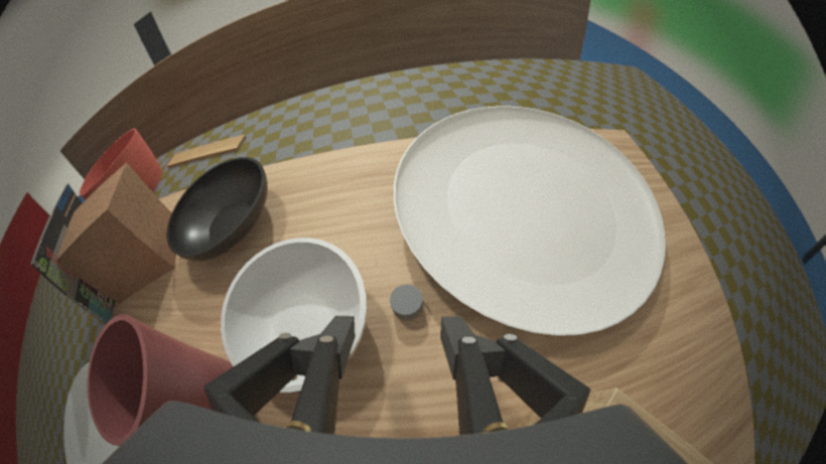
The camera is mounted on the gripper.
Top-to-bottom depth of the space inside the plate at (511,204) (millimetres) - 18 millimeters
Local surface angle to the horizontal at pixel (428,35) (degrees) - 90 degrees
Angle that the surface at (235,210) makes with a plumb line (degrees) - 90 degrees
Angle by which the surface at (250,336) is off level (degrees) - 48 degrees
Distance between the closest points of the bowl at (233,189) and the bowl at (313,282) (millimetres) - 29 millimeters
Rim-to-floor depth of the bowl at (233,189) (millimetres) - 29 millimeters
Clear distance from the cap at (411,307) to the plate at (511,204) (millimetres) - 11 millimeters
